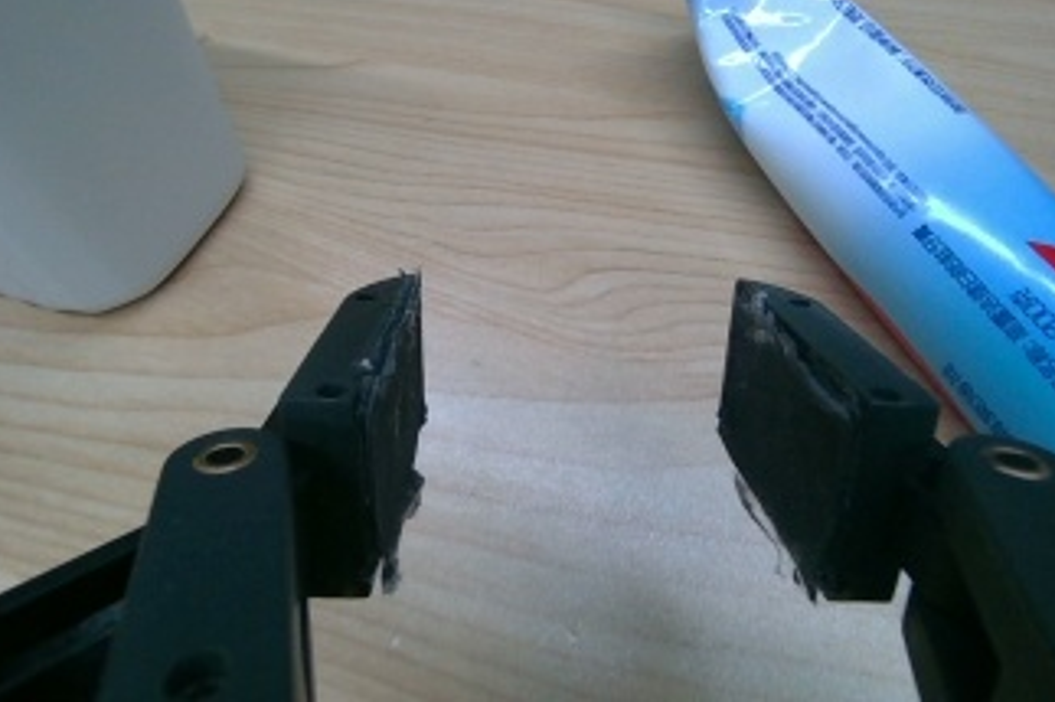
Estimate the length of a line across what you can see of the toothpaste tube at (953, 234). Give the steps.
Actual size ≈ 4.0 cm
Edges: (880, 308), (1023, 165)
Size in pixels = √((1023 - 880)² + (308 - 165)²) = 202 px
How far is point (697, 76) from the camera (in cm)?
23.1
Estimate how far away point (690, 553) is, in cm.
14.0
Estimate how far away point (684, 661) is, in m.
0.13
